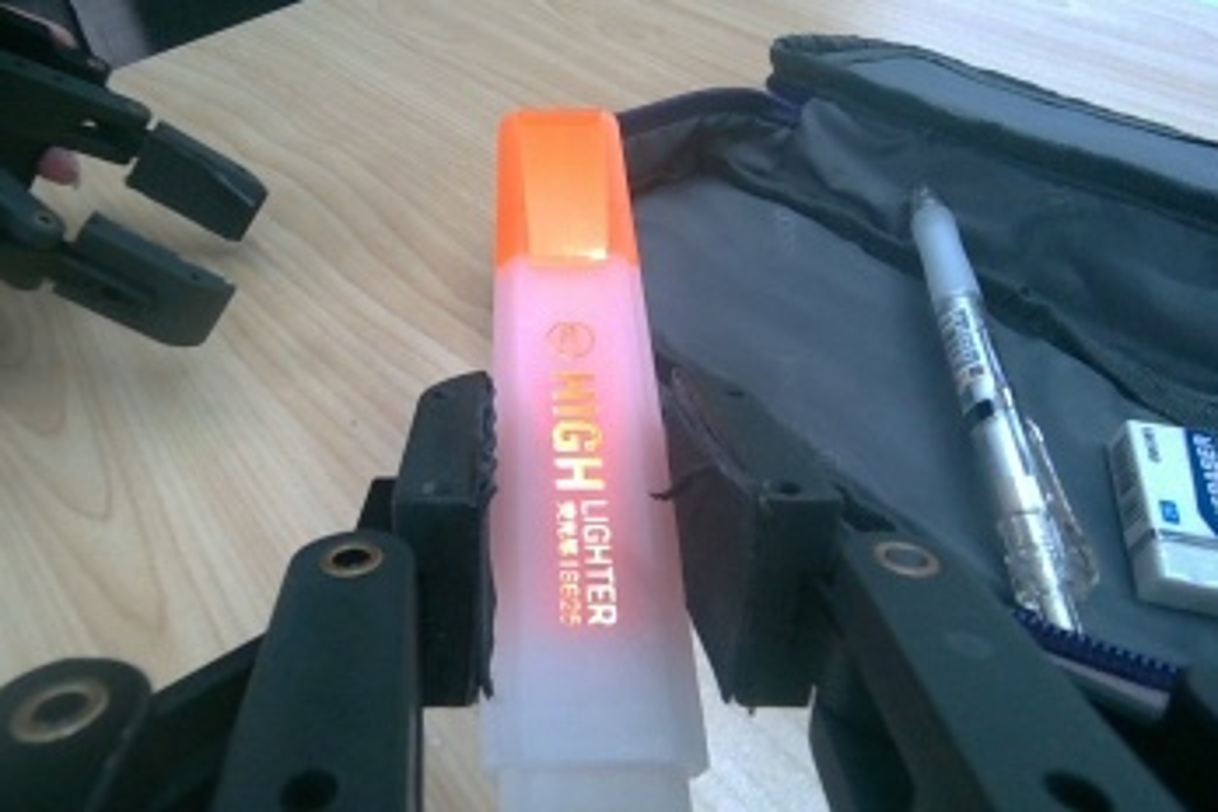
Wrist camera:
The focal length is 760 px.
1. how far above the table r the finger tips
I'd estimate 7.7 centimeters.
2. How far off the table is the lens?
The camera is at 16.7 centimeters.
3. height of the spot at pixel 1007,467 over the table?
Its height is 2.1 centimeters.
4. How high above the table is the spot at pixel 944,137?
Its height is 3.4 centimeters.
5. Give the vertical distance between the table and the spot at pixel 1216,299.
It's 2.7 centimeters up.
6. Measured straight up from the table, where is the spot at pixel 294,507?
Its height is 0.0 centimeters.
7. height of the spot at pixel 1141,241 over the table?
It's 3.1 centimeters up.
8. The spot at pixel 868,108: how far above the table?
It's 3.4 centimeters up.
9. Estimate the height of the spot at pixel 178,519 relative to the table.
It's 0.0 centimeters up.
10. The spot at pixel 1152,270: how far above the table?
It's 2.7 centimeters up.
